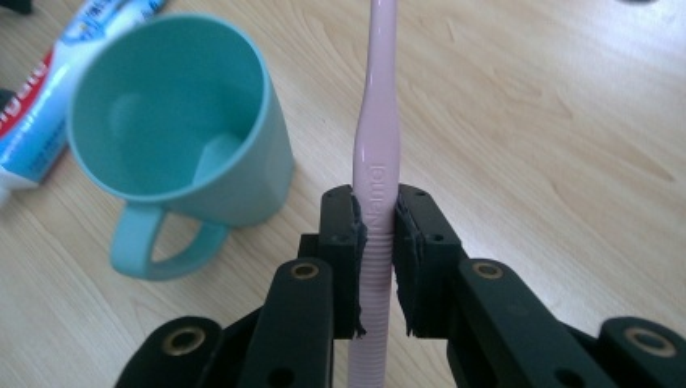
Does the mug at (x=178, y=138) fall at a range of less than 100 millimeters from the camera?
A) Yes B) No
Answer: B
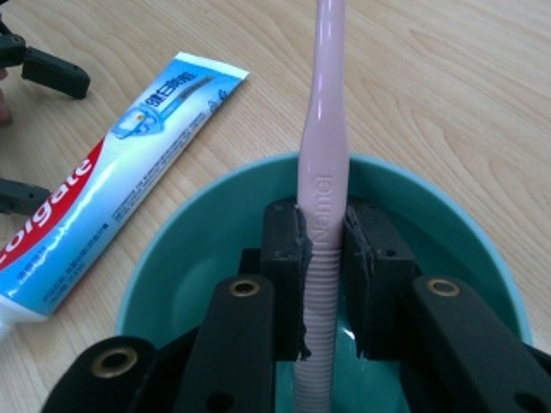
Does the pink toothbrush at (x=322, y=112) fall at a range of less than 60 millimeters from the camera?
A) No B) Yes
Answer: A
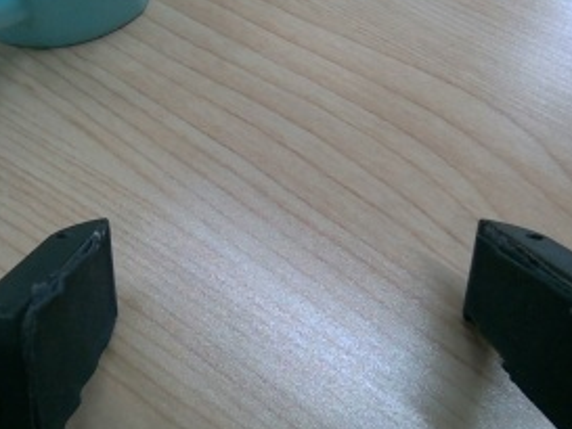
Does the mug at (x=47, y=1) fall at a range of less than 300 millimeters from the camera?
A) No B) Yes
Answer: B
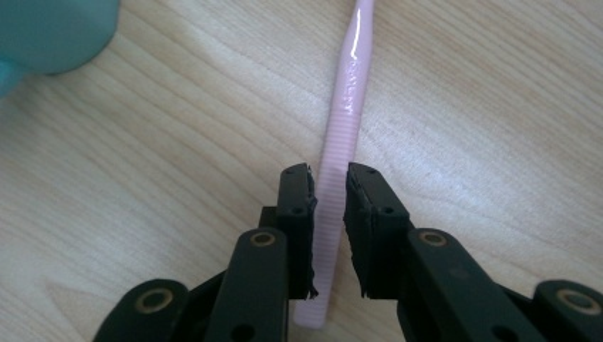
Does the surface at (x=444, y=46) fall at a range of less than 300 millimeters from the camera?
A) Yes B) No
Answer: A
